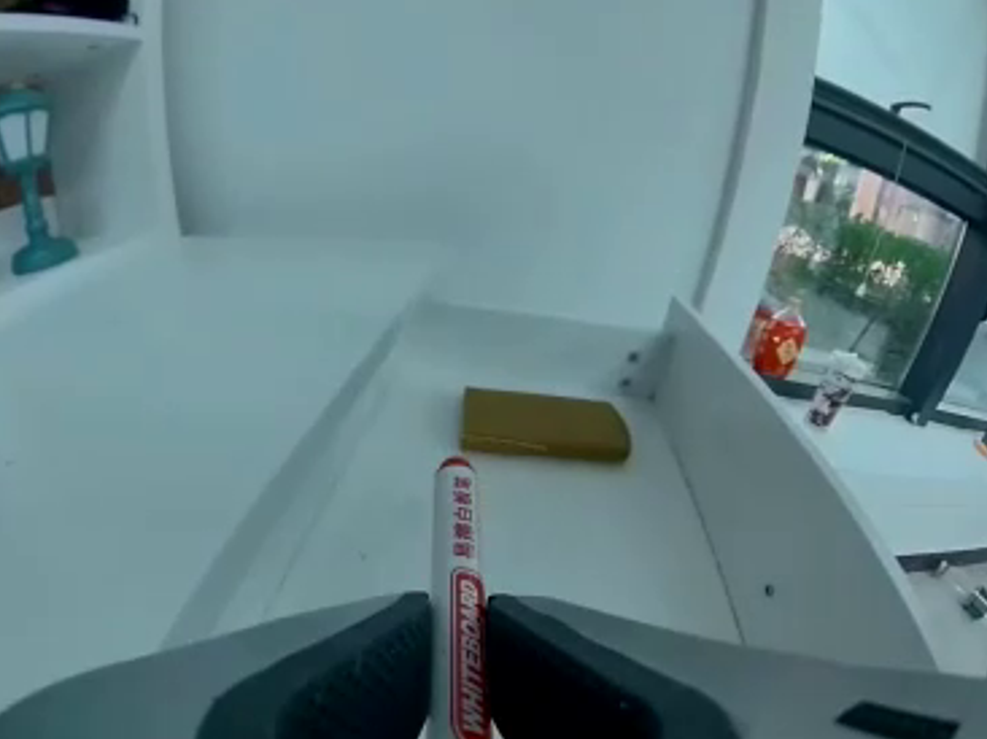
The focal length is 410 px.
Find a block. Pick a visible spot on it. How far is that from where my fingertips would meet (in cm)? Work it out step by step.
Where the fingertips would meet: at (482, 584), depth ≈ 11.0 cm
Block: at (540, 424), depth ≈ 35.0 cm
Ahead = object depth - fingertip depth = 35.0 - 11.0 = 24.0 cm
Right of the fingertips ≈ 6.7 cm
Down from the fingertips ≈ -3.0 cm
Straight-line distance = √(ahead² + right² + down²) = √(24.0² + 6.7² + (-3.0)²) = 25.1 cm
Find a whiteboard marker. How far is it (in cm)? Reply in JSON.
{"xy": [465, 683], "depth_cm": 8.6}
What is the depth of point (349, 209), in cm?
54.0
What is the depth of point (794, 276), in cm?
90.9
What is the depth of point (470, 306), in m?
0.412
